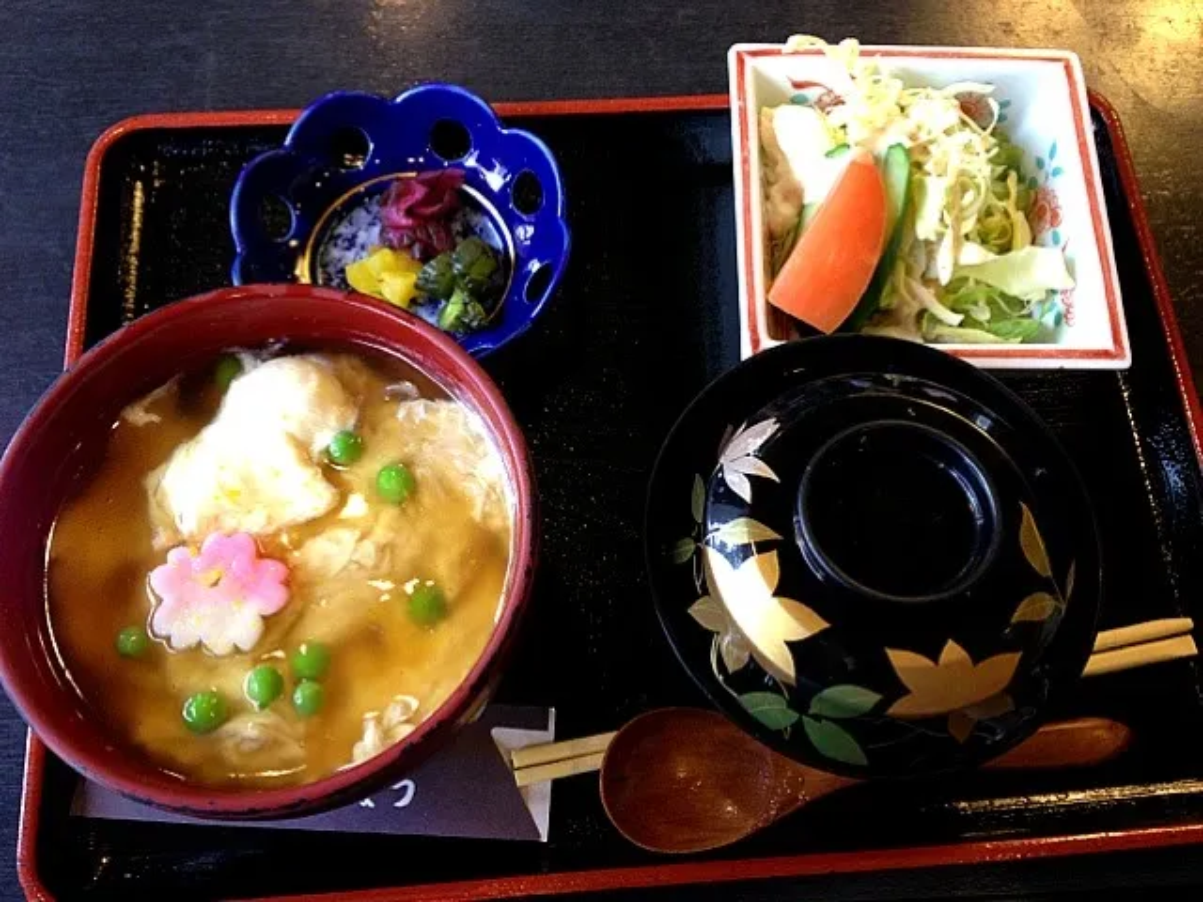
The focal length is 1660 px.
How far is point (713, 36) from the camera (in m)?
0.551
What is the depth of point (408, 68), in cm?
54.5
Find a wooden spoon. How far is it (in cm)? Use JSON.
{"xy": [760, 784], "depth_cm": 43.6}
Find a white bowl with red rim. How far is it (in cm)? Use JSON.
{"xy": [1047, 171], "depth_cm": 51.1}
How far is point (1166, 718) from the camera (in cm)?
45.4
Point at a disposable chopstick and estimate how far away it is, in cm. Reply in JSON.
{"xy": [1102, 662], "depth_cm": 44.8}
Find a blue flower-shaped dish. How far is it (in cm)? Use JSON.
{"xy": [388, 153], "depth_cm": 50.9}
